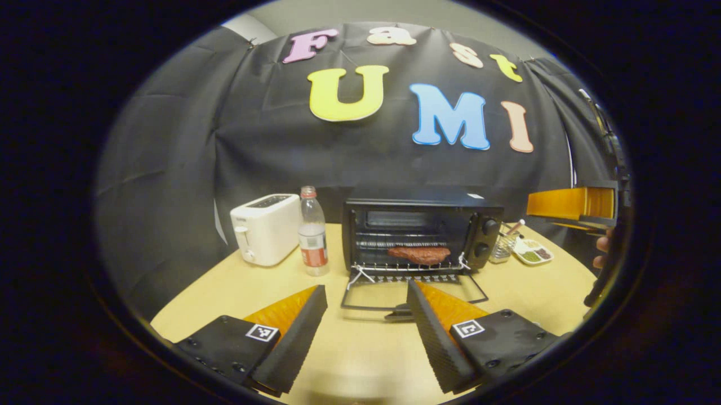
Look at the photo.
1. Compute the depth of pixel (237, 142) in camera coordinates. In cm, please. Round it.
64 centimeters
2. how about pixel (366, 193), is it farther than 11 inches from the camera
yes
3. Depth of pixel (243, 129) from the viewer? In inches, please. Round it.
25 inches
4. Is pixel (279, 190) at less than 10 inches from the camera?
no
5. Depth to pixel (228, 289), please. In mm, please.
314 millimeters
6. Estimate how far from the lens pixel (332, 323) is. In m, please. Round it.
0.27 meters
